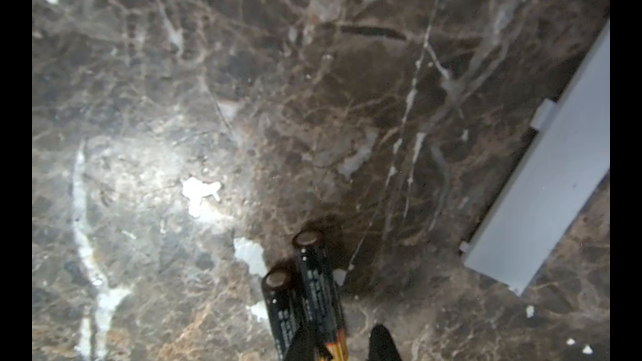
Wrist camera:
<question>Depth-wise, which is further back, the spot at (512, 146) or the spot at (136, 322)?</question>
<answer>The spot at (136, 322).</answer>
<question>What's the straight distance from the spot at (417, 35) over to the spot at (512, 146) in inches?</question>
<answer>1.6 inches.</answer>
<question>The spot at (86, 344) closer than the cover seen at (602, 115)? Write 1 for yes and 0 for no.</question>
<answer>0</answer>
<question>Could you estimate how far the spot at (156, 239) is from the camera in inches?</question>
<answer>4.2 inches.</answer>
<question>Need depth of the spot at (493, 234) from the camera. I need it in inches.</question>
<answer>4.0 inches.</answer>
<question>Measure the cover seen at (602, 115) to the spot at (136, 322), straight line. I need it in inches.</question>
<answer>6.0 inches.</answer>
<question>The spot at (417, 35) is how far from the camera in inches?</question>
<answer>3.3 inches.</answer>
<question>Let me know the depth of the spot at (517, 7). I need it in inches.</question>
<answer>3.2 inches.</answer>
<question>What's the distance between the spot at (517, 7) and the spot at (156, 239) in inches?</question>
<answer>4.7 inches.</answer>
